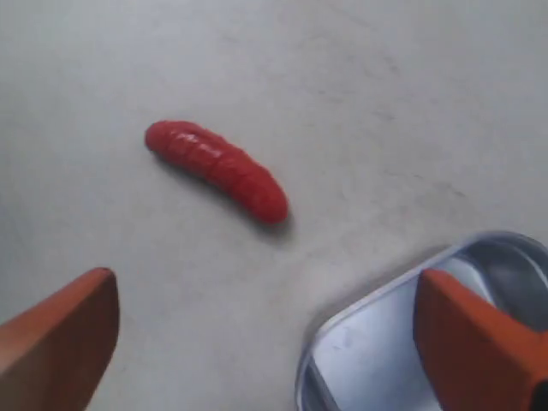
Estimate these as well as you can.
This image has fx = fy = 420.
How far into the scene is point (119, 211), counting from the camera? 25.9 cm
Estimate how far the box @ (368, 306) lies from the sausage @ (218, 169) in the physical scene. 12.3 cm
distance camera the box @ (368, 306) 25.7 cm
Tell me the distance between the camera and the sausage @ (218, 169). 23.7 cm
In this picture, how far from the camera is point (382, 311)? 25.7 cm
Depth-wise, which is further back, point (99, 348) or point (262, 318)? point (262, 318)
depth of point (86, 229) 25.7 cm
Estimate the distance from the camera to point (477, 98). 27.9 cm
